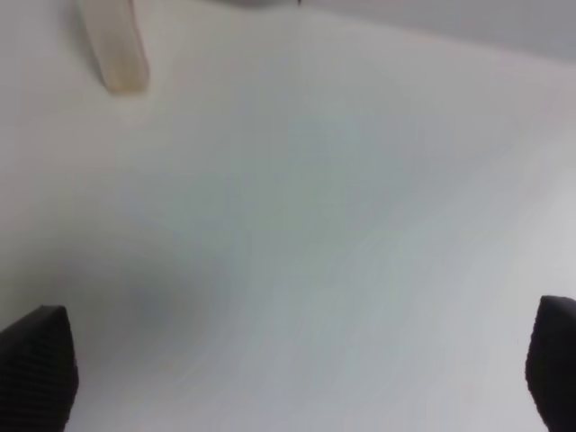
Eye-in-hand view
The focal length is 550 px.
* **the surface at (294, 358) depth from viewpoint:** 0.39 m
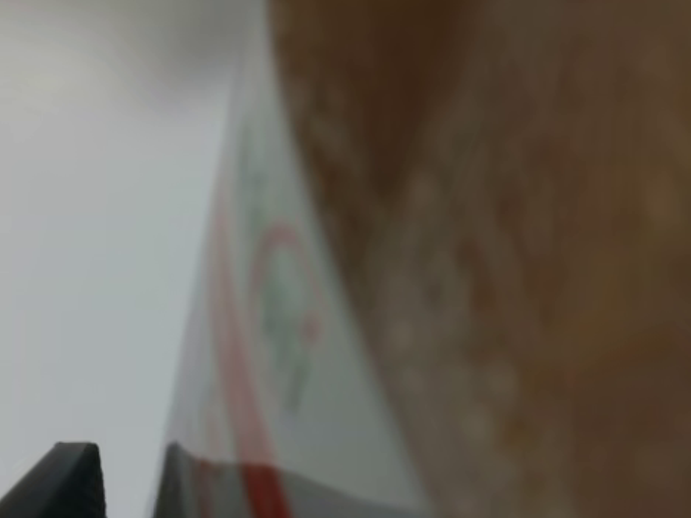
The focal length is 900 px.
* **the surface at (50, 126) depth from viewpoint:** 0.16 m
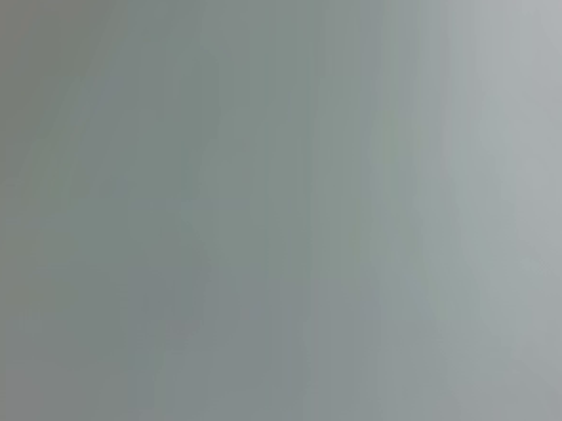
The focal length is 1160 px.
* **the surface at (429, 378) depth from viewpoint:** 0.39 m
